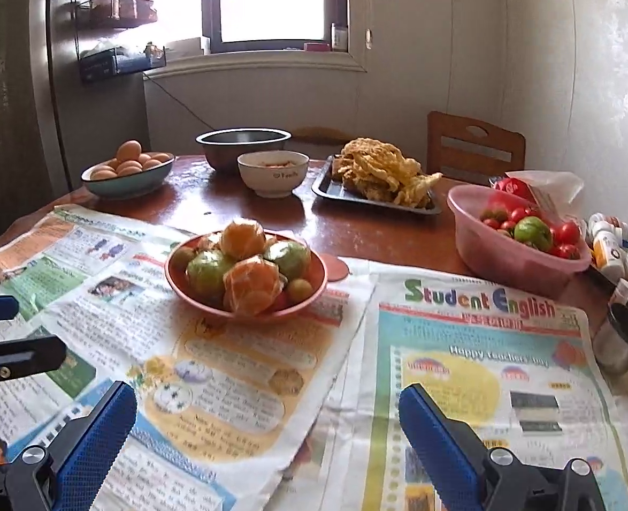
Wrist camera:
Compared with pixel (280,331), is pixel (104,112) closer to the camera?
no
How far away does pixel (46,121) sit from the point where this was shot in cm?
63.6 centimeters
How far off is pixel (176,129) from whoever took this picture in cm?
124.8 centimeters
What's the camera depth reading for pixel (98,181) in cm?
45.7 centimeters
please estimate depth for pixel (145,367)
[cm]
21.1 centimeters
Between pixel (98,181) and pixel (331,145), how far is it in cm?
99.8 centimeters
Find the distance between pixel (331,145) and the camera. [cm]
129.7 centimeters
